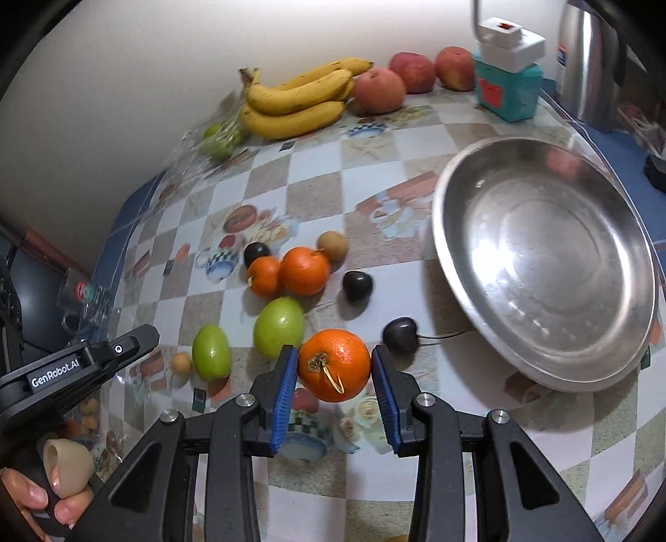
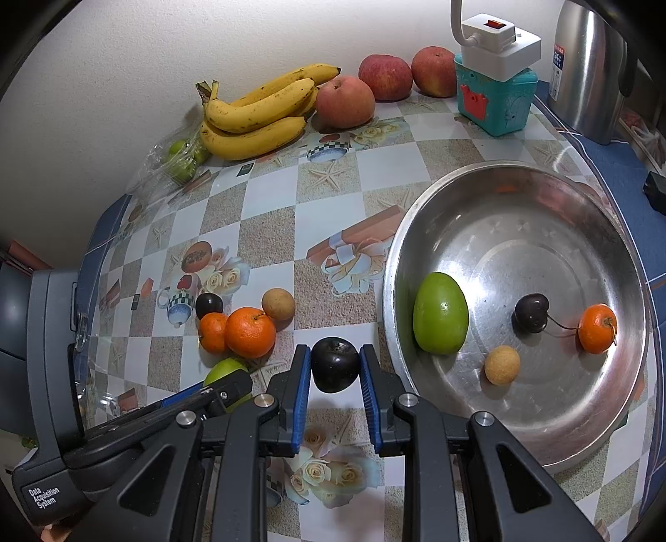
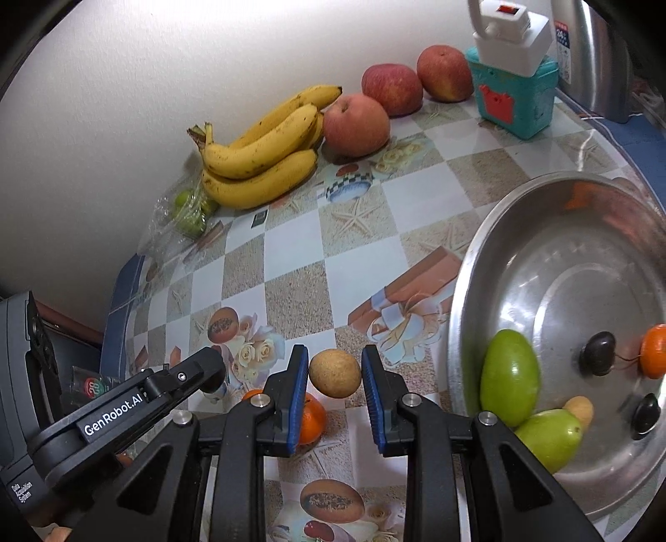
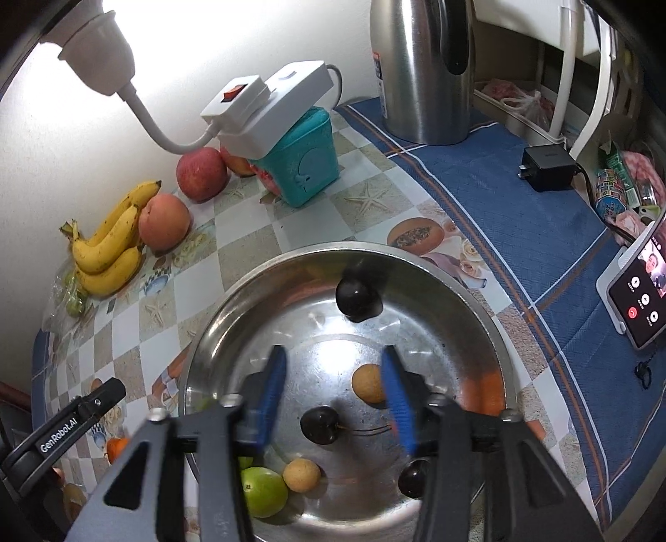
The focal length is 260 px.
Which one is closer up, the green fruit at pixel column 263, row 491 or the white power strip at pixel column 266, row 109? green fruit
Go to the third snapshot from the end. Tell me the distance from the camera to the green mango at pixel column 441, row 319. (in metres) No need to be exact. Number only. 0.14
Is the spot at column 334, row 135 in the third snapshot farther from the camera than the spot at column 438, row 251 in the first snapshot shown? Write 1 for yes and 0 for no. 1
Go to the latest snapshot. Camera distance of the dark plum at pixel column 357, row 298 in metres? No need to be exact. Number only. 0.18
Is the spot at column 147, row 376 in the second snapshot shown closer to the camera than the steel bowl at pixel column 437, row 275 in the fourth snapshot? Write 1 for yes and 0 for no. 0
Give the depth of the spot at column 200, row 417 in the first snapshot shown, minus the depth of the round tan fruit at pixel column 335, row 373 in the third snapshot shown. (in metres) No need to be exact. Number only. -0.04
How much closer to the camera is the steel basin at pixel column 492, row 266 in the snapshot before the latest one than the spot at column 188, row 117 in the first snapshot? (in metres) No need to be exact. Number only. 0.26
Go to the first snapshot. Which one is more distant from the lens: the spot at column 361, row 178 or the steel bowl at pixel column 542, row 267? spot at column 361, row 178
